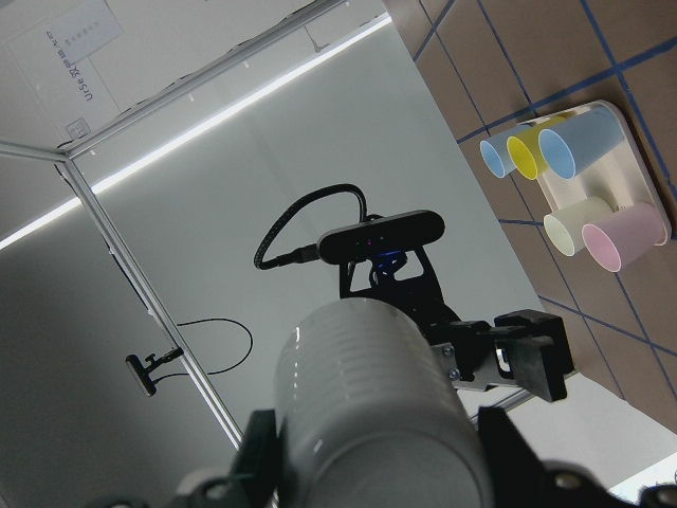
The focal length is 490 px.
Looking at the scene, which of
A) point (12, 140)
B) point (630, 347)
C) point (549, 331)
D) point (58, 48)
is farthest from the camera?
point (58, 48)

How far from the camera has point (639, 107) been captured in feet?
1.947

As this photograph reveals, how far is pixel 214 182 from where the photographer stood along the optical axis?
2486 mm

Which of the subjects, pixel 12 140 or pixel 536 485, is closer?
pixel 536 485

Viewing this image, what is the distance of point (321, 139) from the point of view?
8.171 ft

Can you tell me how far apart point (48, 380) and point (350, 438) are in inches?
112.56

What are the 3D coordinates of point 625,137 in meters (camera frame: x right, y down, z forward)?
(0.366, -0.151, 0.631)

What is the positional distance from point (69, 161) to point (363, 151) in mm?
1508

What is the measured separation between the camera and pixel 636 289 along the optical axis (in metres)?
0.831

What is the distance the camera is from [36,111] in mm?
2430

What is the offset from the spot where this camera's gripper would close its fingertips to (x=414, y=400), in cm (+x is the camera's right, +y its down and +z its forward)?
(0.7, -1.9, -3.1)

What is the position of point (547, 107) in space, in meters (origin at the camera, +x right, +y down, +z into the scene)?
(0.332, -0.235, 0.789)

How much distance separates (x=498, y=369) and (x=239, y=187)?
2.354 metres

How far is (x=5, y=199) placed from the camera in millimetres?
2390

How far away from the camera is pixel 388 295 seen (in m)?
0.330

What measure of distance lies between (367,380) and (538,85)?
77.2 centimetres

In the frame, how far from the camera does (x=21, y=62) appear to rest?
7.892 ft

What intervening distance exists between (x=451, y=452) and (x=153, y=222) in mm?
2571

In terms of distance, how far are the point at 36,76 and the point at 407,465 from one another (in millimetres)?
2902

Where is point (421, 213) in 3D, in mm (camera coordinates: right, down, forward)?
(55, -28, 335)

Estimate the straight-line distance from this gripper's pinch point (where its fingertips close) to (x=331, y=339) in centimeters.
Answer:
3.3

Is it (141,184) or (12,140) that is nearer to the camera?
(12,140)

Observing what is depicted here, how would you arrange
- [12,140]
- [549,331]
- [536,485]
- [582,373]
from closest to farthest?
1. [536,485]
2. [549,331]
3. [12,140]
4. [582,373]

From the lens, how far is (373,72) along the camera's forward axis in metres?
2.469

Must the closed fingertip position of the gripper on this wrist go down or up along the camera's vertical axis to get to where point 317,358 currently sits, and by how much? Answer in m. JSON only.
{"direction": "up", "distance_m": 0.023}

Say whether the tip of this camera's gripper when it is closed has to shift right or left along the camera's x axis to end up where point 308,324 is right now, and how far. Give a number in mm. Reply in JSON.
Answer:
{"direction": "left", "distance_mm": 24}

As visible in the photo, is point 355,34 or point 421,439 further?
point 355,34
